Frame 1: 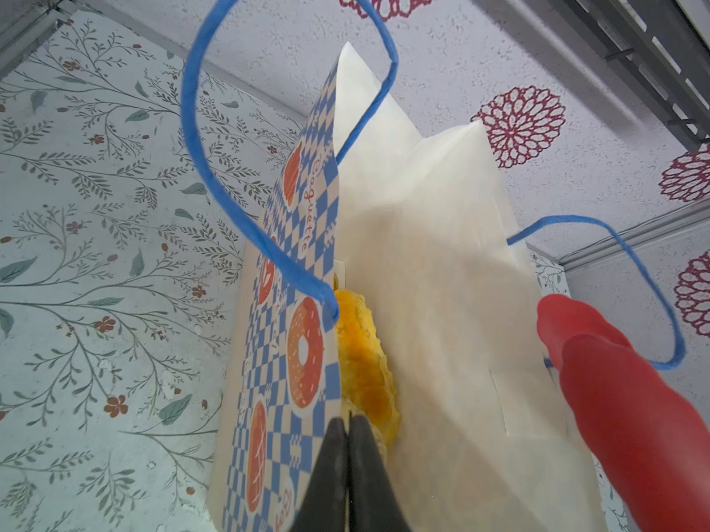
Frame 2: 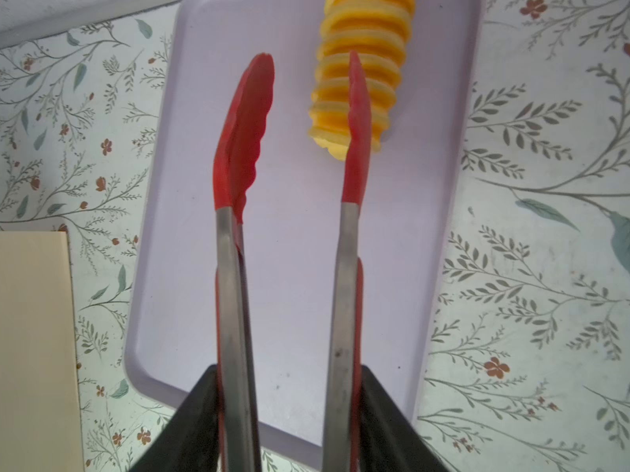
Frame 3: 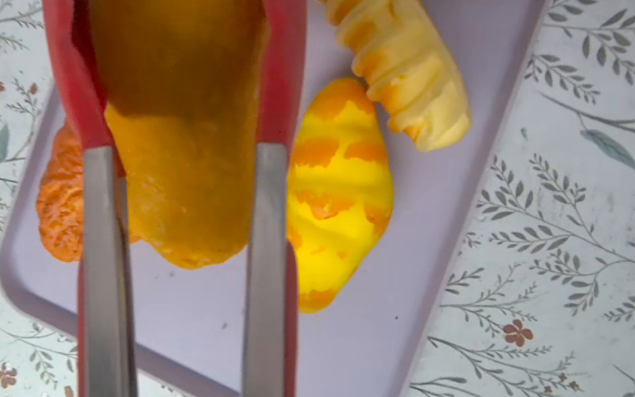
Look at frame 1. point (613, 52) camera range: 35.2 centimeters
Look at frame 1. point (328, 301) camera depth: 12.3 centimeters
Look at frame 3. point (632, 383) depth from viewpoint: 32.2 centimeters
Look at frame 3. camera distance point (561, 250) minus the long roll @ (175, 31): 20.8 centimeters
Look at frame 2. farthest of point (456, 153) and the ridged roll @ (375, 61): Point (456, 153)
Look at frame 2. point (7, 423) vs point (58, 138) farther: Point (58, 138)
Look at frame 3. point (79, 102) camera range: 9.1 centimeters
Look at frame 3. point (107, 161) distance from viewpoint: 8.8 centimeters
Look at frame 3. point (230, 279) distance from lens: 29.8 centimeters
